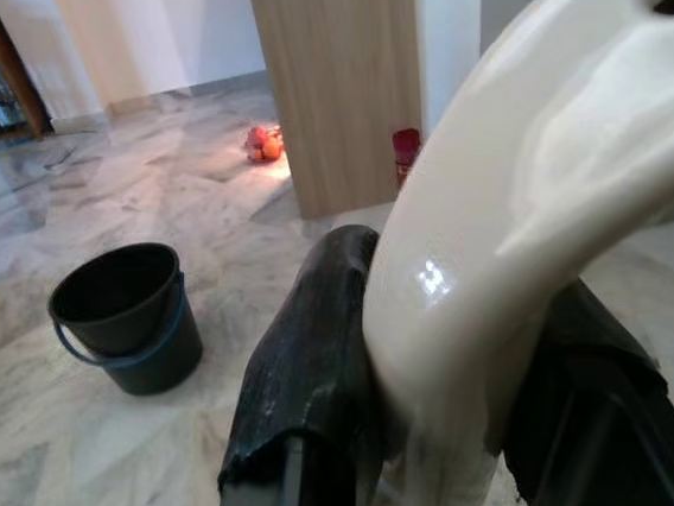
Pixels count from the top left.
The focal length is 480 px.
Estimate the distance between the camera and pixel (447, 468). (in mm) No need to be exact.
approximately 72 mm

Pixel (185, 302) is how far from the camera (mm)? No need to be exact.
approximately 1083 mm

Depth reading at pixel (608, 210) (mm)? No need to be exact.
approximately 63 mm

How far off is pixel (372, 331) from whoever took this picture (mm)? No need to be exact.
approximately 63 mm

Depth estimate for pixel (404, 456), please. (in mm) No need to be exact.
approximately 69 mm

Estimate the camera's range to pixel (437, 498). (in mm) No need to be exact.
approximately 76 mm

Tell me if pixel (423, 469) is nearer to the camera than 200 mm. Yes or no?
yes

